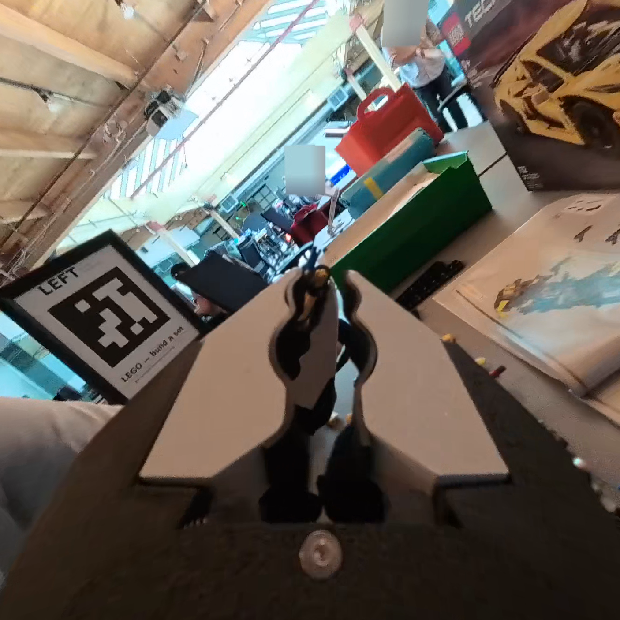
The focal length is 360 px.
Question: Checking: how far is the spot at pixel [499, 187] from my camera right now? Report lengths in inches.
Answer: approx. 24.1 inches

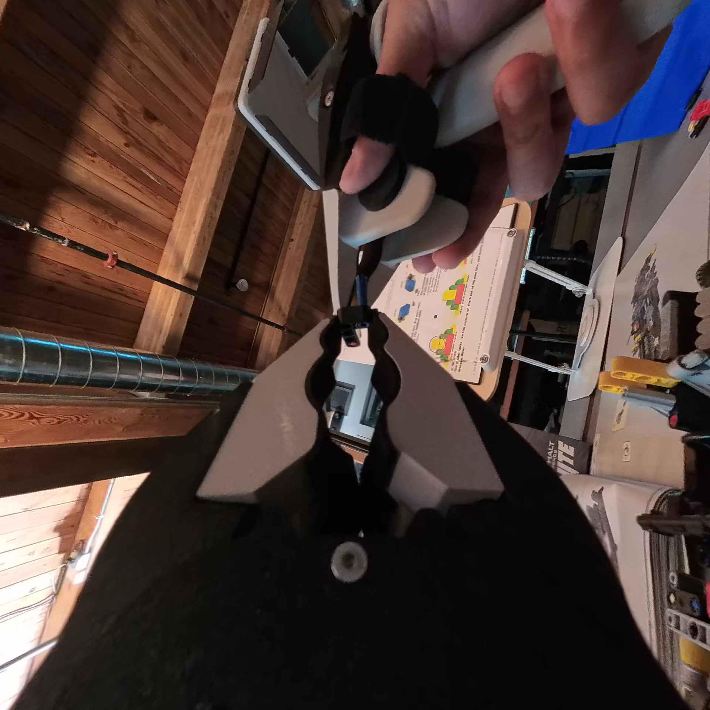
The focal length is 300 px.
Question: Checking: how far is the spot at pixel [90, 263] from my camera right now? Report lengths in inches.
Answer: approx. 80.6 inches

